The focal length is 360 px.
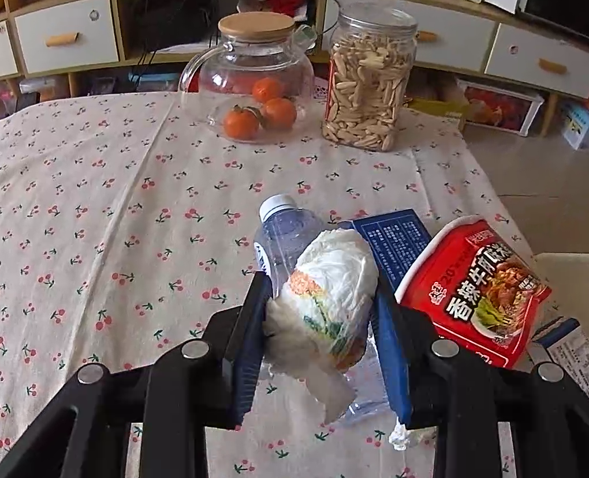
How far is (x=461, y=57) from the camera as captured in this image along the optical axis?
2.674 ft

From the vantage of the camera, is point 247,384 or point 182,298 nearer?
point 247,384

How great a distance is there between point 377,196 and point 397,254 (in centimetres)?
11.0

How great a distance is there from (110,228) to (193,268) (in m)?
0.09

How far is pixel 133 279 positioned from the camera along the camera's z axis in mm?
274

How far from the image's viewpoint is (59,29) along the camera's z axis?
2.331 ft

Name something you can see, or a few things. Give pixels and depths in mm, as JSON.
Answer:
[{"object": "tablecloth", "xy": [69, 217], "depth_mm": 305}, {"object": "red noodle lid", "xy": [477, 286], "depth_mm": 195}, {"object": "plastic bottle", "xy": [284, 232], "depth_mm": 256}, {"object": "crumpled wrapper", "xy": [328, 305], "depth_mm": 104}]

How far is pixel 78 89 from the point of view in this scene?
901 mm

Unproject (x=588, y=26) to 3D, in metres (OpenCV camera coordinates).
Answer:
(0.864, -0.600, 0.632)

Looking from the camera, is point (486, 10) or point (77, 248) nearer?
point (77, 248)

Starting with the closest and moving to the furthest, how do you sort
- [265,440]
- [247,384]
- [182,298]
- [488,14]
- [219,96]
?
[247,384]
[265,440]
[182,298]
[219,96]
[488,14]

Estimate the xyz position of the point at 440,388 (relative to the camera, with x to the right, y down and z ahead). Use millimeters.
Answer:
(31, 34, 68)

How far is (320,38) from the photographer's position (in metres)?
0.80

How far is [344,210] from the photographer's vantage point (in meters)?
0.33

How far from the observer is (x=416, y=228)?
0.27m

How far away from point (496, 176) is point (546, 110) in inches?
16.75

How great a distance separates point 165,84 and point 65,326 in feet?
2.89

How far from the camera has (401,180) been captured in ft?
1.18
